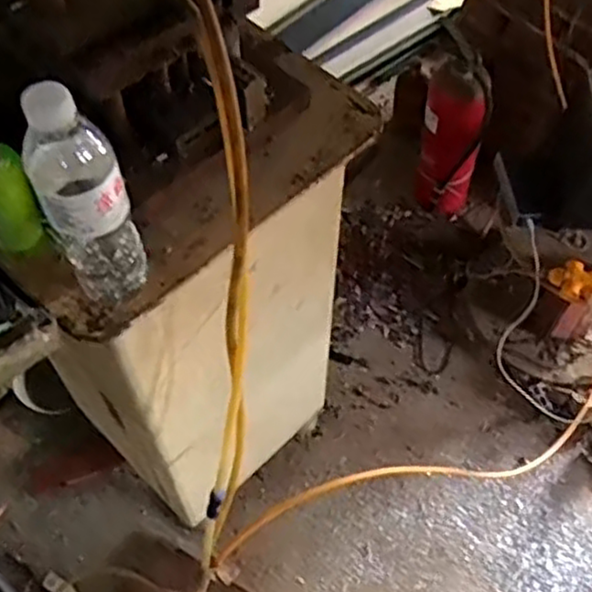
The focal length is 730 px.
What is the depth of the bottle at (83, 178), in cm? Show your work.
Edges: (34, 83), (129, 296)
Physical size ≈ 18.5 cm
Size in pixels = √((129 - 34)² + (296 - 83)²) = 233 px
Depth = focal length × physical size / size in pixels = 730 × 18.5 / 233 = 58.0 cm
